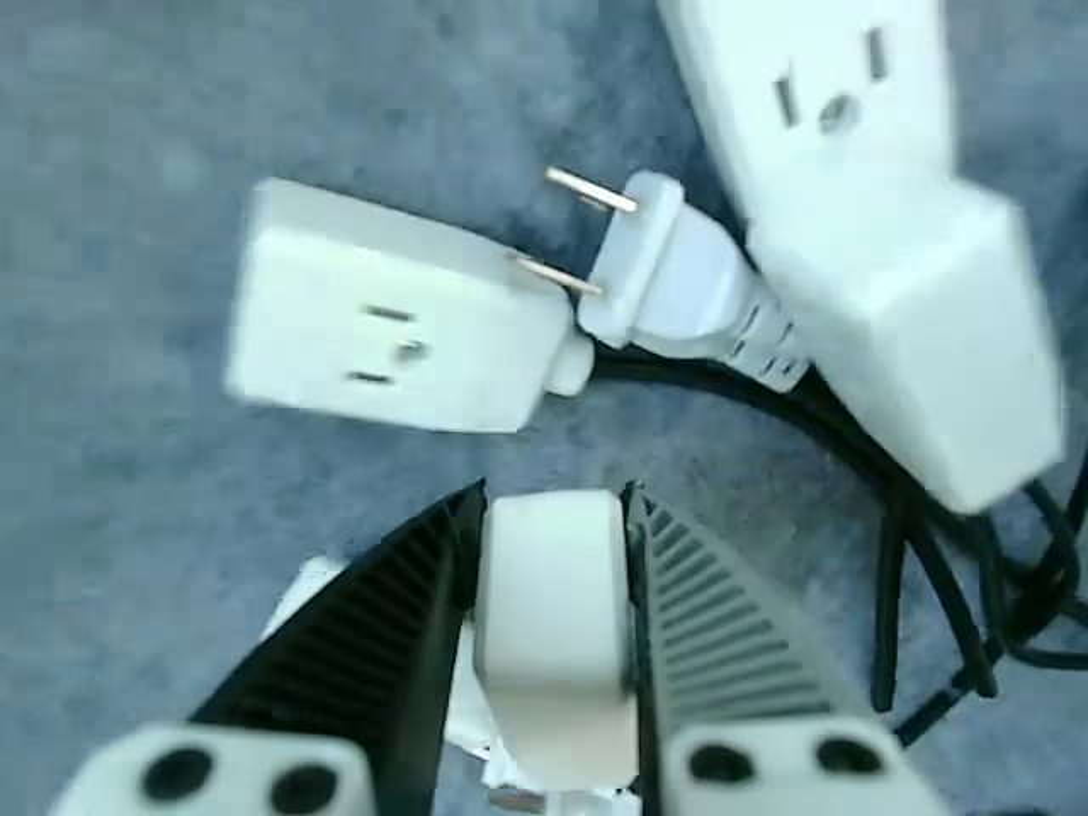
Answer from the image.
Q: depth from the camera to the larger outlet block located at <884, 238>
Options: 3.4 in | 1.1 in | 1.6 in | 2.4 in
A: 3.4 in
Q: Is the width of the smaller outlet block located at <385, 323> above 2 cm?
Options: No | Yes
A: Yes
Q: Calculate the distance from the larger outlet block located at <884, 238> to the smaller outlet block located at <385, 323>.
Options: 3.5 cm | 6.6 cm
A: 6.6 cm
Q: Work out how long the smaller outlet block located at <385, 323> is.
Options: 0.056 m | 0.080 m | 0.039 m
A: 0.056 m
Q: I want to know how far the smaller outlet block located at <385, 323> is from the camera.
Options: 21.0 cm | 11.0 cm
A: 11.0 cm
